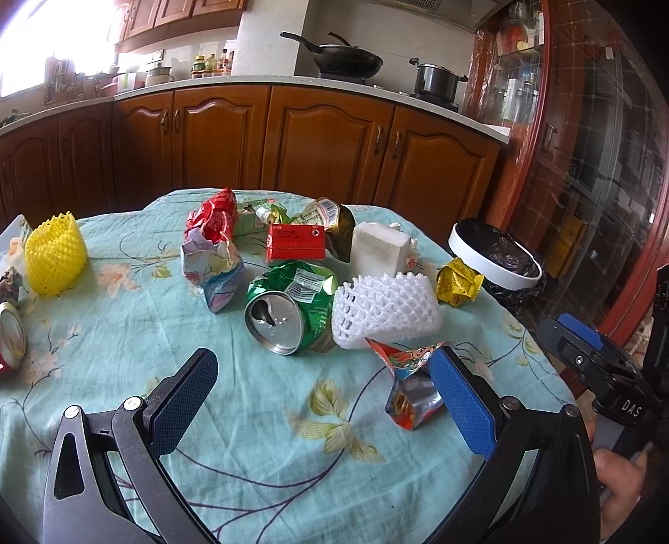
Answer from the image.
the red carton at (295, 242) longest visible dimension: 5.1 centimeters
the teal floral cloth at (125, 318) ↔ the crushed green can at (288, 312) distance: 16.1 centimeters
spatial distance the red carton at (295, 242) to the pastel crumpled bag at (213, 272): 7.7 centimeters
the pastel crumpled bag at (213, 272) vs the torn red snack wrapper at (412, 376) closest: the torn red snack wrapper
